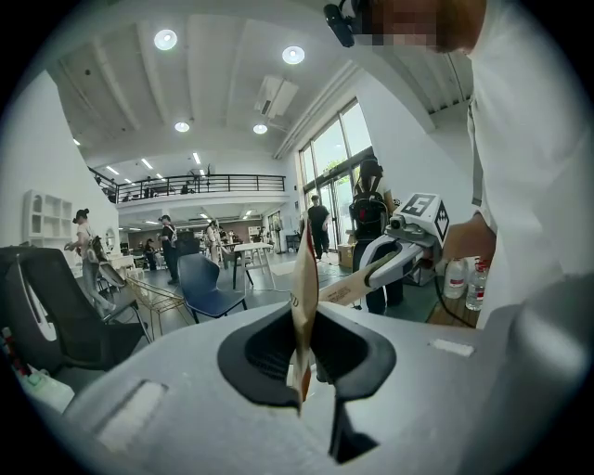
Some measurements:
Give me the direct distance from the surface at (238, 172) to the surface at (318, 109). [m] Format: JSON
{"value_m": 3.84}
Which is farther out, the surface at (239, 197) or the surface at (318, 109)? Format: JSON
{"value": "surface at (239, 197)"}
How much distance separates the camera from the surface at (253, 301)? [m] Format: JSON
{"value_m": 1.89}
Need to know if the surface at (209, 297) is further from the camera than the surface at (334, 254). Format: JSON
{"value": false}
Going by depth from the camera, is the surface at (181, 199) the nearer one relative to the surface at (238, 172)? Format: JSON
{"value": true}
Can you measure the surface at (181, 199) to the surface at (334, 254)? [m] Format: JSON
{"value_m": 5.76}
